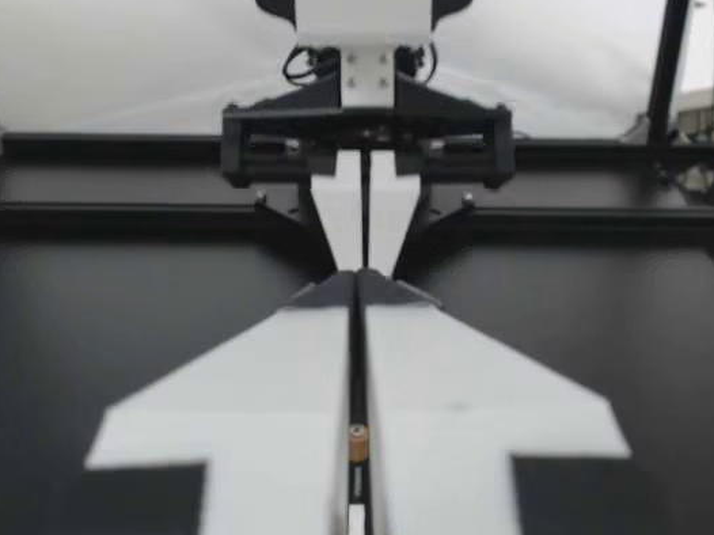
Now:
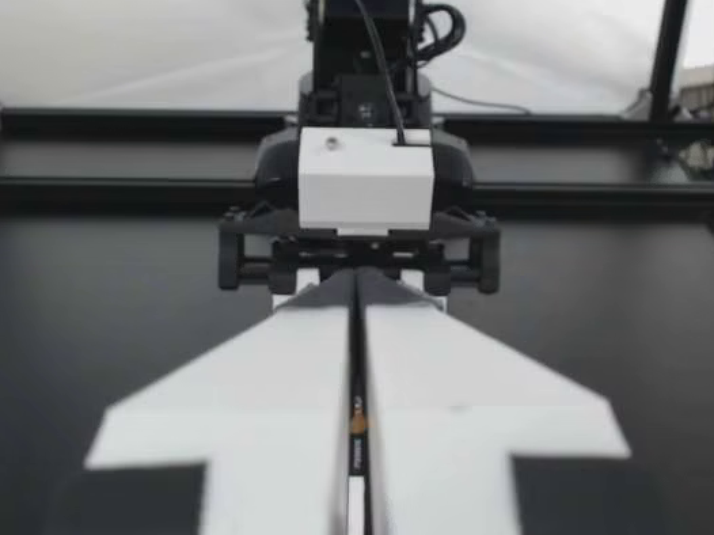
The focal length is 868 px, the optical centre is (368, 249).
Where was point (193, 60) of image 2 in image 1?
[194, 85]
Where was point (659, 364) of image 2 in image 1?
[658, 389]
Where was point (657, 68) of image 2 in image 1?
[655, 92]
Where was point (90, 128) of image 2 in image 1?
[92, 153]
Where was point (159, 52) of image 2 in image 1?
[161, 77]
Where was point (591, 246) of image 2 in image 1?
[589, 270]
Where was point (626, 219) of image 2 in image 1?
[625, 243]
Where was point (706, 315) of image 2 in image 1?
[705, 340]
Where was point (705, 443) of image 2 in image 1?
[704, 469]
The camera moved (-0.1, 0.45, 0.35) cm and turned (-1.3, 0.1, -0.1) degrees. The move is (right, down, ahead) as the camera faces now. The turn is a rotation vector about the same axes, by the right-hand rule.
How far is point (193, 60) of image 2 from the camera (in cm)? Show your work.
In image 1: (194, 85)
Lens distortion: small
Corrected for the turn = (194, 85) rotated by (1.3, -0.1, 0.1) degrees = (192, 64)
Disparity in y = 64 - 60 = 4 px, too small to triangulate
Depth ≈ 97.3 cm
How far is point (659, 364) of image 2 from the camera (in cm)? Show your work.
In image 1: (658, 389)
Lens distortion: small
Corrected for the turn = (658, 389) rotated by (1.3, -0.1, 0.1) degrees = (655, 369)
Disparity in y = 369 - 364 = 5 px, too small to triangulate
Depth ≈ 57.3 cm
